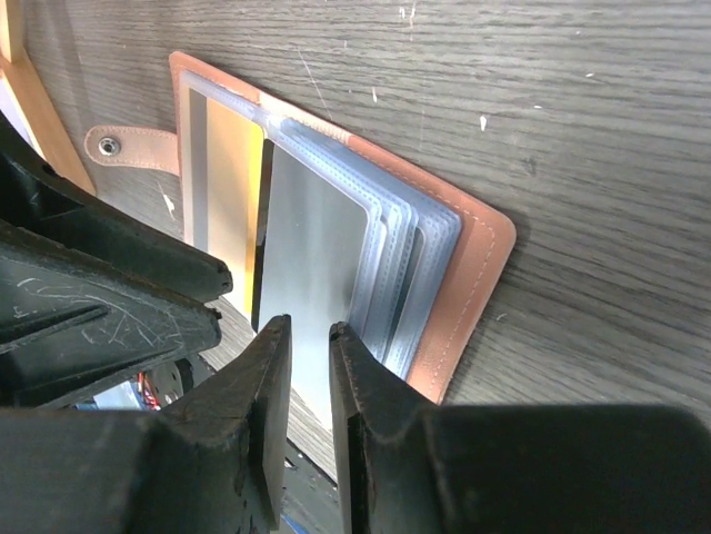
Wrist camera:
Q: Now find how far the spot at <514, 218> is from the spot at <100, 184>. In cm, please. Answer in JSON.
A: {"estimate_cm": 31.8}
Q: how far is it the spot at <196, 85> to the spot at <92, 289>
In cm, please. Answer in JSON.
A: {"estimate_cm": 9.8}
Q: Is the spot at <196, 85> more in the foreground than the spot at <514, 218>? Answer in JSON.
A: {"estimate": false}
Q: What distance separates the spot at <532, 203> from the spot at <3, 235> (cm)? Answer in JSON.
A: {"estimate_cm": 14.0}
Q: the depth at the spot at <652, 31> (cm)? Answer in JSON.
A: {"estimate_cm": 8.9}
Q: farther from camera: the spot at <3, 235> or the spot at <100, 184>? Answer in JSON.
A: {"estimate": "spot at <100, 184>"}
